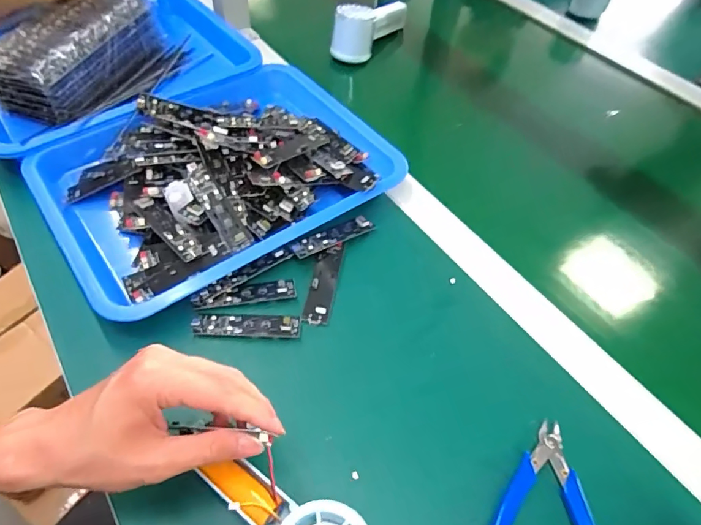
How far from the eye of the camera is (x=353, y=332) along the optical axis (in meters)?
0.40

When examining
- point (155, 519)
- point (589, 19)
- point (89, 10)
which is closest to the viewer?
point (155, 519)

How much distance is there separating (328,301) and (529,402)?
18.3 cm

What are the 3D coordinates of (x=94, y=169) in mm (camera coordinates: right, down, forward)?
(-273, -99, 481)

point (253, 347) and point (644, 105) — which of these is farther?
point (644, 105)

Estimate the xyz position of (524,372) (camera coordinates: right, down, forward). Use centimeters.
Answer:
(14.2, 9.1, 38.3)

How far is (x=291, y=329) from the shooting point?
0.39 m

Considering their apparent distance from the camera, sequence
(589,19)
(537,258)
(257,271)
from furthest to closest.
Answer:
(537,258)
(589,19)
(257,271)

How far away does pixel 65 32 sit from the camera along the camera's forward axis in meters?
0.53

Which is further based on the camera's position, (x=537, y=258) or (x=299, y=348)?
(x=537, y=258)

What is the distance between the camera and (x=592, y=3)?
2.514 feet

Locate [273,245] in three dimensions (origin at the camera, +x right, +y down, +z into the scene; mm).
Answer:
(-70, -15, 412)

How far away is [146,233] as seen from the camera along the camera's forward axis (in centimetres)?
42.1

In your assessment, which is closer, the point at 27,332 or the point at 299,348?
the point at 299,348

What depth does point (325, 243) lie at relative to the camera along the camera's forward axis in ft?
1.45

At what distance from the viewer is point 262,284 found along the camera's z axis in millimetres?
416

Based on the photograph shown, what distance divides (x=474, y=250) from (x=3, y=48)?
0.55 meters

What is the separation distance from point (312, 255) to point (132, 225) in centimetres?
16.3

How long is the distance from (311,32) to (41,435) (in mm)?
1505

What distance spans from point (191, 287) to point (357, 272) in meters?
0.15

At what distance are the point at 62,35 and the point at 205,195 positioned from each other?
30.7 centimetres

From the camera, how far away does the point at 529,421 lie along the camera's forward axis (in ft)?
1.18

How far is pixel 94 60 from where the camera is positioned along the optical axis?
53.3 cm
